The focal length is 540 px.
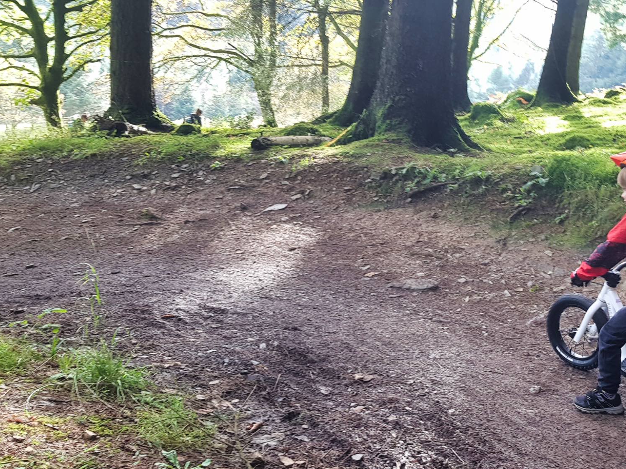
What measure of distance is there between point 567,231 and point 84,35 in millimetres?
19481

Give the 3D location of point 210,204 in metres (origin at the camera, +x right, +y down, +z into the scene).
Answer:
(-1.54, -0.45, 8.20)

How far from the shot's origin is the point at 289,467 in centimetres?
273

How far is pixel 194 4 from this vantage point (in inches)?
1007

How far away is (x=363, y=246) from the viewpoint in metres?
6.75

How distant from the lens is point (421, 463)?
2908 millimetres

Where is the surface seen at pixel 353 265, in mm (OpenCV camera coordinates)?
(466, 360, 6269)

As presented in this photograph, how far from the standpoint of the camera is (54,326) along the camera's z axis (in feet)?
13.2

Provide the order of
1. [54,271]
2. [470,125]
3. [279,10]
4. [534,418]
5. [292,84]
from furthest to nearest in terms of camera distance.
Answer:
[292,84] > [279,10] > [470,125] > [54,271] > [534,418]

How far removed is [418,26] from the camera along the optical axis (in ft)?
28.5

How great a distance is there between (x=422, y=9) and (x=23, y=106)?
16648 mm

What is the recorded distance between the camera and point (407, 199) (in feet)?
25.2

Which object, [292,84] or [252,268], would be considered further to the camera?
[292,84]

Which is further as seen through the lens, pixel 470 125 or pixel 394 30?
pixel 470 125

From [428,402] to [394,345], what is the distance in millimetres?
910

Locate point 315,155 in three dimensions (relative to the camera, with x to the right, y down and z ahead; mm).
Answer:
(46, -1354, 9228)

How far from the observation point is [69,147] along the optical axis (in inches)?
404

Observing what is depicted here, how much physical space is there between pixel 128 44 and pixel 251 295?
820cm

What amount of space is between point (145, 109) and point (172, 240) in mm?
5759

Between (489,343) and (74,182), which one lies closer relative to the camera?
(489,343)

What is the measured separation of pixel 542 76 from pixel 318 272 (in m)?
12.7

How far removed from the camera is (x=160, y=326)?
4474 millimetres

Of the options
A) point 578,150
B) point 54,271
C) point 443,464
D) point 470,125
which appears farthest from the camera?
point 470,125
